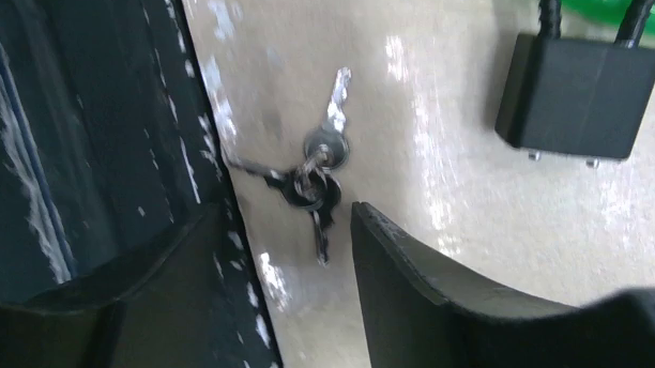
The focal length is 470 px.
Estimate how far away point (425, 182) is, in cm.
14.8
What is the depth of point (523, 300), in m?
0.074
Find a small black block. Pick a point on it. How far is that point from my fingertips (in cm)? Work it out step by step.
Where the fingertips would meet: at (282, 218), depth ≈ 14.8 cm
Small black block: at (578, 89), depth ≈ 12.0 cm
Forward = object depth - fingertip depth = 12.0 - 14.8 = -2.8 cm
Right of the fingertips ≈ 7.7 cm
Down from the fingertips ≈ -3.8 cm
Distance = sqrt(forward^2 + right^2 + down^2) = sqrt((-2.8)^2 + 7.7^2 + (-3.8)^2) = 9.0 cm
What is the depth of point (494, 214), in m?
0.148
